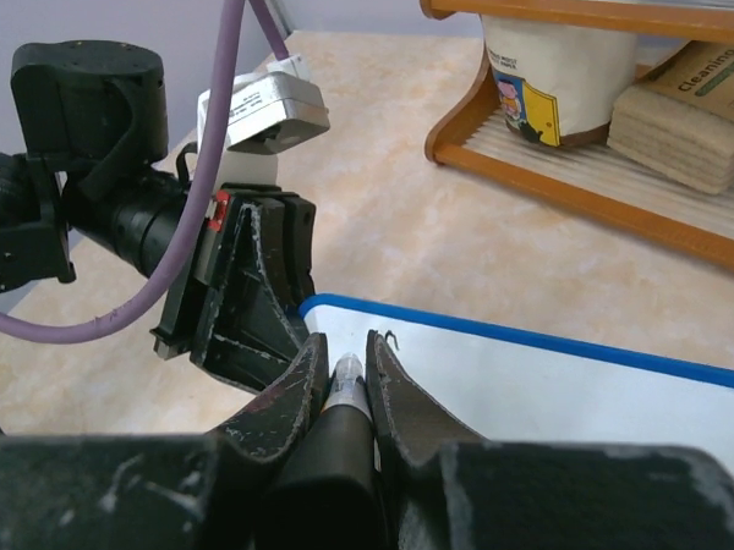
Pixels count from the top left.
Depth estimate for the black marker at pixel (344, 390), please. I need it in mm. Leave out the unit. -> 113
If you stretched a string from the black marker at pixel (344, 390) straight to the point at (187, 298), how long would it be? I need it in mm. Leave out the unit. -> 162
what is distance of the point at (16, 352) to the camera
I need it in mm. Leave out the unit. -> 562
